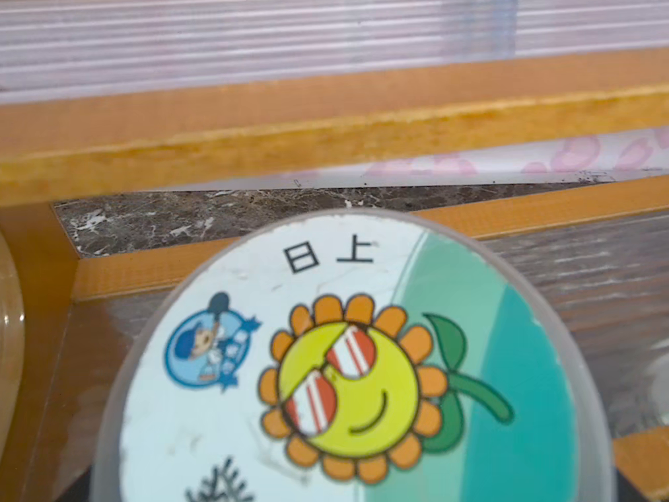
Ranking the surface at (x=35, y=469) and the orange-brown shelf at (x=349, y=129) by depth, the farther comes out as the surface at (x=35, y=469).
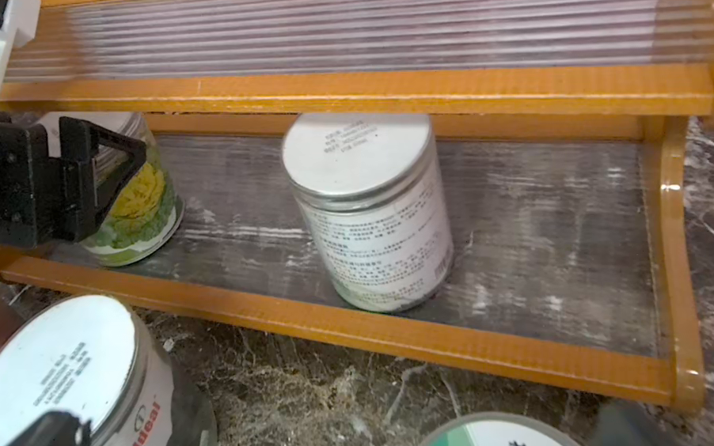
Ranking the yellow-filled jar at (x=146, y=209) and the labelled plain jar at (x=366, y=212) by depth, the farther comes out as the yellow-filled jar.
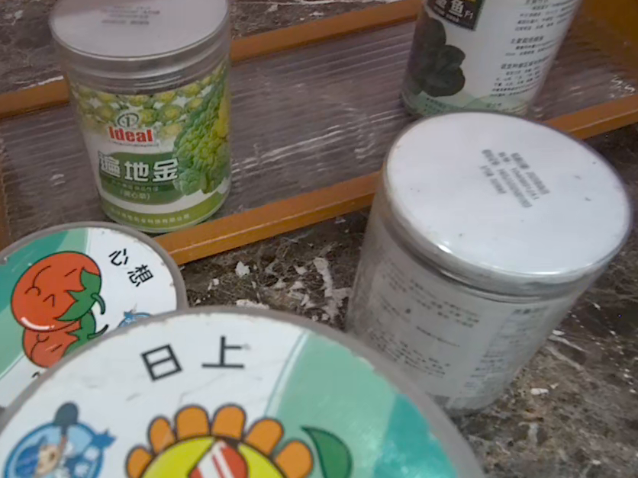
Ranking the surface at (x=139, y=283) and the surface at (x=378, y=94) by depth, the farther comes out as the surface at (x=378, y=94).
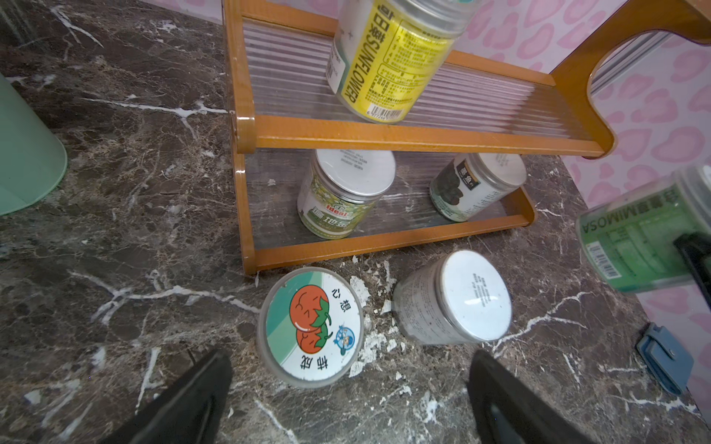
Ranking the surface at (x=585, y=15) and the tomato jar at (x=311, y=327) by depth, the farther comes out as the surface at (x=585, y=15).
